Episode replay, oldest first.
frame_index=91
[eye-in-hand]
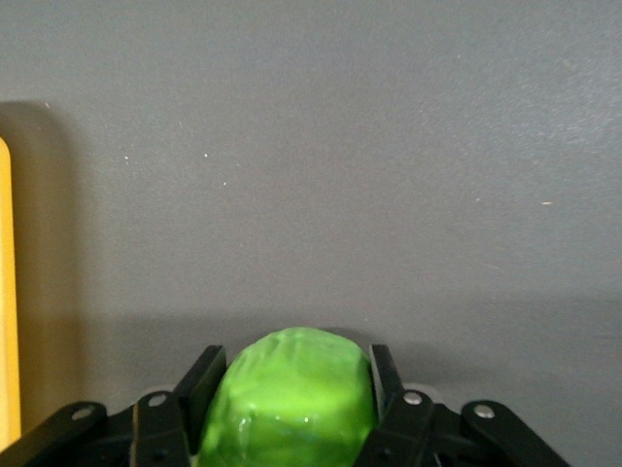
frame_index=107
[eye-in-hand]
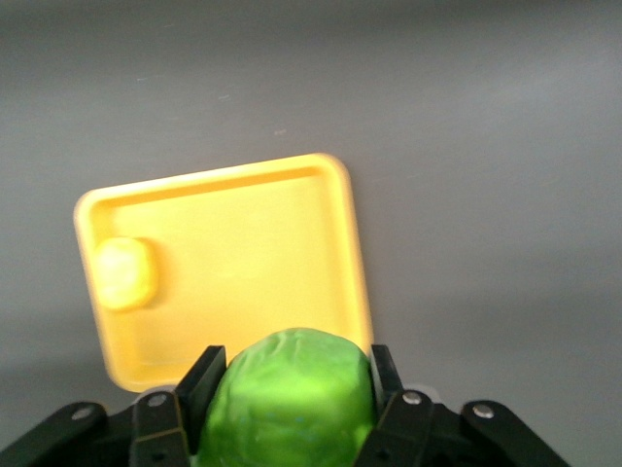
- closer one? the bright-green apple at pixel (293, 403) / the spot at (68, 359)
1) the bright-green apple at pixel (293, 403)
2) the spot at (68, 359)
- 1
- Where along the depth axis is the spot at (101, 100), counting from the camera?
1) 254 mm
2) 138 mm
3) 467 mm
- 3
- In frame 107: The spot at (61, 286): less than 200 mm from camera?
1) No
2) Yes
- 1
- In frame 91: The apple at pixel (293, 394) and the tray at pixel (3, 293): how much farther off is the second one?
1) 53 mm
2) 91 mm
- 1
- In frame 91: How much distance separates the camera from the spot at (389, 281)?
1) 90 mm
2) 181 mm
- 2
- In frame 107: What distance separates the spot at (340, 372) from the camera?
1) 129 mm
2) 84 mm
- 1
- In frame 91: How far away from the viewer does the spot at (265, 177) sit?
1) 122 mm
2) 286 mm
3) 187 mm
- 3
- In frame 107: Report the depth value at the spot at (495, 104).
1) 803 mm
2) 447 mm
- 2
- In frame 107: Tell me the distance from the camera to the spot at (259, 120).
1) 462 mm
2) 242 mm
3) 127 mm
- 1
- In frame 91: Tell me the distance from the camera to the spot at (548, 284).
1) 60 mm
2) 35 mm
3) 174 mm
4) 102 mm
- 3
